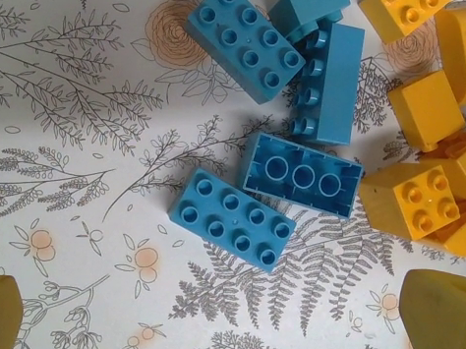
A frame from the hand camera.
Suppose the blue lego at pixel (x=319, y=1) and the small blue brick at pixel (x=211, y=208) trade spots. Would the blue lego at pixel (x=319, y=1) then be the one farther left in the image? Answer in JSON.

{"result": "yes"}

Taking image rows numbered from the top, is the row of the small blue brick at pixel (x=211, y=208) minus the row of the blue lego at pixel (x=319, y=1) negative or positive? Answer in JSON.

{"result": "positive"}

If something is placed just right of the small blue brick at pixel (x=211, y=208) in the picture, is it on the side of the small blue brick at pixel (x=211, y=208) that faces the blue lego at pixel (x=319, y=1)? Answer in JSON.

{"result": "yes"}

